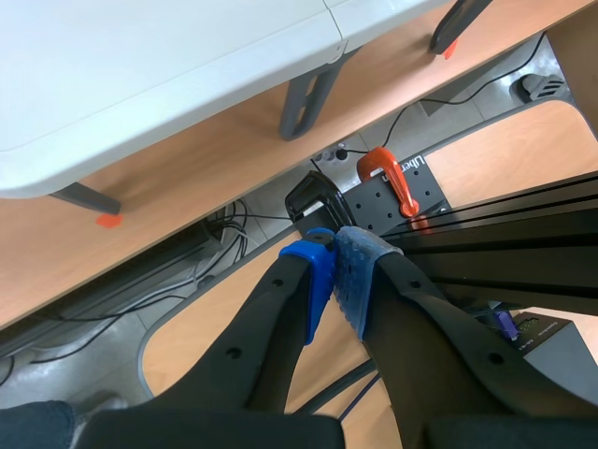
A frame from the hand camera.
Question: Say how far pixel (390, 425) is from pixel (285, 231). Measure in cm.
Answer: 27.3 cm.

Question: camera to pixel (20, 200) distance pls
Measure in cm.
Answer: 42.1 cm.

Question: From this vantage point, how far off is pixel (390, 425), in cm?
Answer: 45.2 cm.

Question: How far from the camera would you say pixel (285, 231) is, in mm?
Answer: 456 mm.

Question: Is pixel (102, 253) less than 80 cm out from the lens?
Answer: Yes.

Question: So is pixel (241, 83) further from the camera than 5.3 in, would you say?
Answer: Yes.

